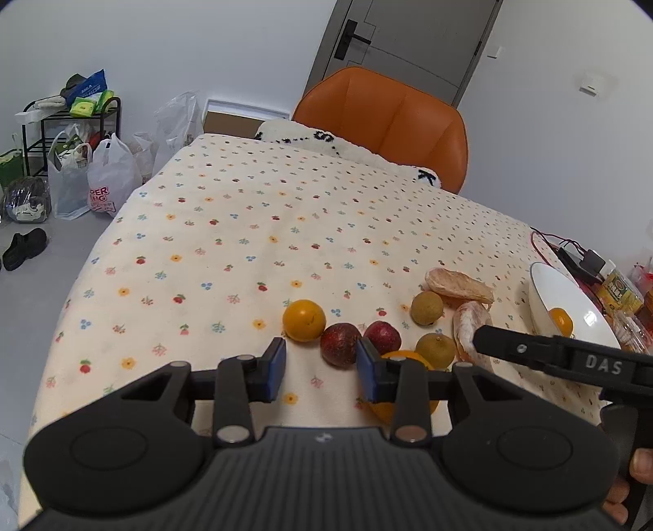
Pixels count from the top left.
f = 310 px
### Toward the white plate seen at x=551, y=290: does the small orange fruit seen at x=305, y=321 go closer to the camera or farther from the camera?
farther

### Would the small orange fruit seen at x=305, y=321 be too wide for fingers opened to 4 cm? Reply YES or NO.
NO

### which way must the white plate seen at x=551, y=290 travel sideways to end up centred in the photo?
left

### Given that the white plate seen at x=551, y=290 won't move, must the small orange fruit seen at x=305, y=321 go left or right to reach it?
right

